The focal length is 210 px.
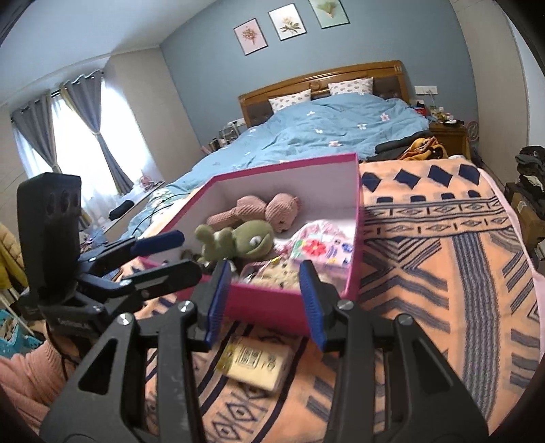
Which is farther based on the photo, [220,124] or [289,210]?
[220,124]

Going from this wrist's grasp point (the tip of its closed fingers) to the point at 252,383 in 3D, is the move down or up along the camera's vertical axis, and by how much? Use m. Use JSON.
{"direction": "down", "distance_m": 0.134}

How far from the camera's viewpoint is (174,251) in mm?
338

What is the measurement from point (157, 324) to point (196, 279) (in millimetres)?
54

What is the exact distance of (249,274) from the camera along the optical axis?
300 mm

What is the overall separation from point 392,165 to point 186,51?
2879 mm

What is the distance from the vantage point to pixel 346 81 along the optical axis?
1468mm

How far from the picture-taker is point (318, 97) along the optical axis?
1.70 meters

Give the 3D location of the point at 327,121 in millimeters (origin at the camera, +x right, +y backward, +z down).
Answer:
(430, -1279, -622)

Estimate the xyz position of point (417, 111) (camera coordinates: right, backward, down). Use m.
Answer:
(1.416, -1.374, -0.945)

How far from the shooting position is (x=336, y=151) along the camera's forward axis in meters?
0.82

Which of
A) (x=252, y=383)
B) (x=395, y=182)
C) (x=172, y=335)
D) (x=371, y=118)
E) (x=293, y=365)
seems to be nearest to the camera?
(x=172, y=335)

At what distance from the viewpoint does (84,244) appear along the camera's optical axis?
148.3 cm

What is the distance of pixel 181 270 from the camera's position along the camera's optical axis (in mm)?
118

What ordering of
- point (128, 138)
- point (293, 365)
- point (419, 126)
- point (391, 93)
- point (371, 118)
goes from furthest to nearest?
1. point (128, 138)
2. point (391, 93)
3. point (371, 118)
4. point (419, 126)
5. point (293, 365)

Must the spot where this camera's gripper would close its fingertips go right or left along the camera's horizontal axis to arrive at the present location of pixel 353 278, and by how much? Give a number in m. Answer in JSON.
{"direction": "right", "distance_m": 0.070}

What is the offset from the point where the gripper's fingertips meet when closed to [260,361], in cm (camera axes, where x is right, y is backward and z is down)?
(-0.5, -4.7, 11.6)

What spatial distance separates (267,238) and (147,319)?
0.25 metres

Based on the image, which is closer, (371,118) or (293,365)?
(293,365)

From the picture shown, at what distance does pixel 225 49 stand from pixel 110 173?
1991 millimetres

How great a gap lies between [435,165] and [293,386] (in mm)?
487

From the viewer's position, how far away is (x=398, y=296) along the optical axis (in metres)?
0.20

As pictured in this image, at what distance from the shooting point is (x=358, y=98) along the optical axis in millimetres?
1337

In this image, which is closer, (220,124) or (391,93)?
(391,93)

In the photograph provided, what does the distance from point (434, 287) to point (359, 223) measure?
13.5cm

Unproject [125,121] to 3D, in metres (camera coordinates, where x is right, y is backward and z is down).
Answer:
(-1.734, -2.019, -1.155)

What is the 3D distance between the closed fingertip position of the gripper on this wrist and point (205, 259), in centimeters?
22.0
